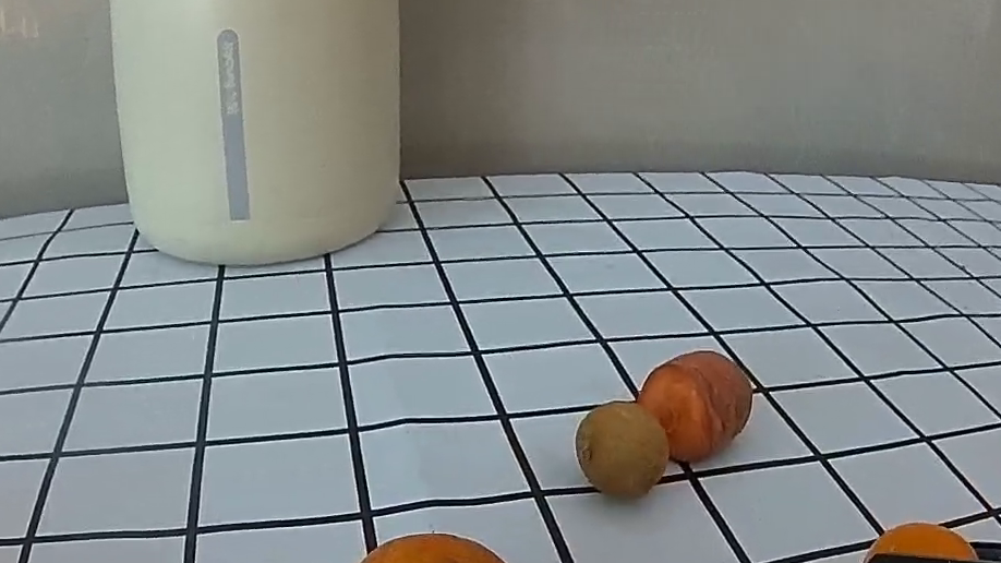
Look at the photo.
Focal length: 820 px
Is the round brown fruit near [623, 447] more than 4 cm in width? No
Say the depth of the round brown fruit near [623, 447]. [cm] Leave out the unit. 20.9
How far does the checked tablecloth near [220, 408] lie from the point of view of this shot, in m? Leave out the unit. 0.255
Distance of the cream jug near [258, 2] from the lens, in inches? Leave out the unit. 11.2
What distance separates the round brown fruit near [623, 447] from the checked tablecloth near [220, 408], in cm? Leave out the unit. 12.7
